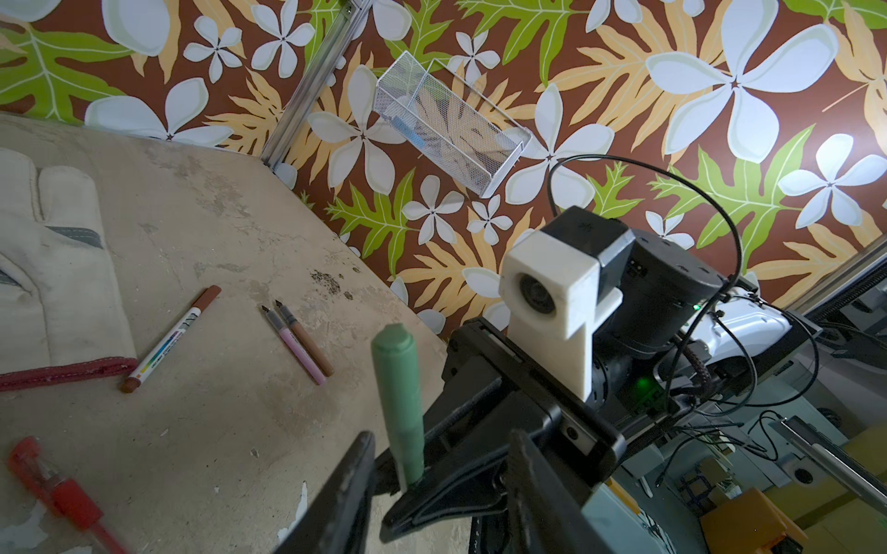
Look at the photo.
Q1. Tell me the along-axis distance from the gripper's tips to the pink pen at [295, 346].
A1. 24.5 cm

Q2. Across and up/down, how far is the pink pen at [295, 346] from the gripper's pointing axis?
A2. Left: 17.6 cm / down: 15.7 cm

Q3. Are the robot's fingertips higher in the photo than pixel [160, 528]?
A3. Yes

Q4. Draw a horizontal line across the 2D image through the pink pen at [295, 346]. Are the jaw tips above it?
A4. No

